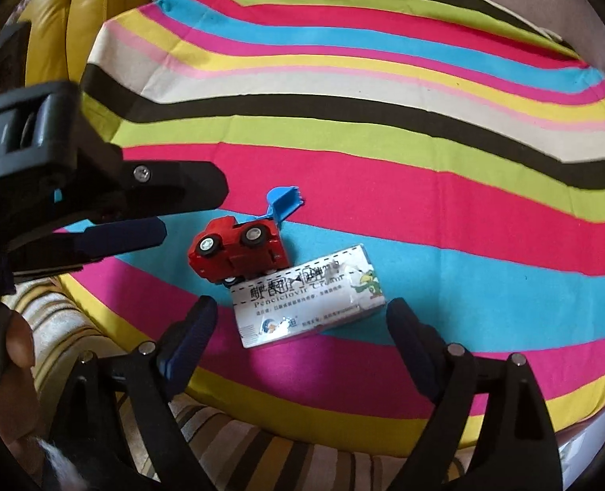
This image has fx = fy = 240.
- The toy truck at (235, 248) — depth? Report lengths in centimeters.
- Seen from the camera, the toy truck at (235, 248) lies at a depth of 11.9 cm.
- The box at (308, 297) — depth? Report lengths in centimeters.
- Seen from the camera, the box at (308, 297) lies at a depth of 10.4 cm.
- The surface at (167, 265) — depth? Report lengths in centimeters.
- Seen from the camera, the surface at (167, 265) lies at a depth of 15.4 cm.
